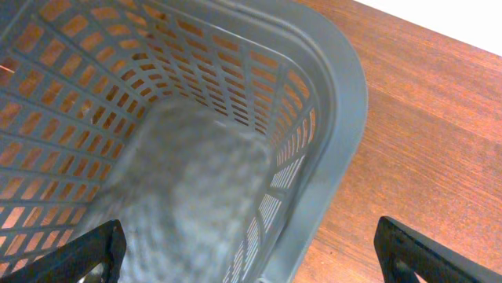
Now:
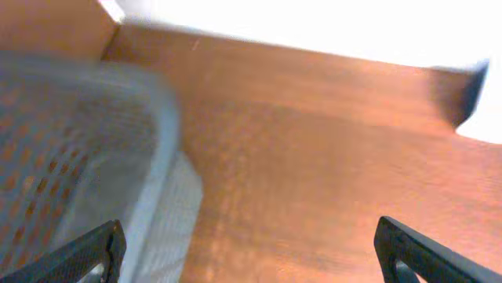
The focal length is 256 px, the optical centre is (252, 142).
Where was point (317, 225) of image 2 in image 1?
hidden
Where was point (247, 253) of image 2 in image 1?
hidden
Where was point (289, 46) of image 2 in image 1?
[405, 23]
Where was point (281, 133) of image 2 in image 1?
[372, 124]
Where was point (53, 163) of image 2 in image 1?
[123, 98]
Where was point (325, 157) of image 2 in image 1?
[418, 166]
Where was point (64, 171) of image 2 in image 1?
[131, 109]
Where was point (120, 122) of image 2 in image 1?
[224, 73]
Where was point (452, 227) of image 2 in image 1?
out of view
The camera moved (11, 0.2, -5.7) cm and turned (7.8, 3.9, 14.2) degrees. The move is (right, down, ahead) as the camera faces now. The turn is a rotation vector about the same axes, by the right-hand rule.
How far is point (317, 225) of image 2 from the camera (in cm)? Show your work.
Same point in image 1: hidden, so can't triangulate
Depth by eye ≈ 43.8 cm
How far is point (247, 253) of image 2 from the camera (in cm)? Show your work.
Same point in image 1: hidden, so can't triangulate
Depth by eye ≈ 43.2 cm
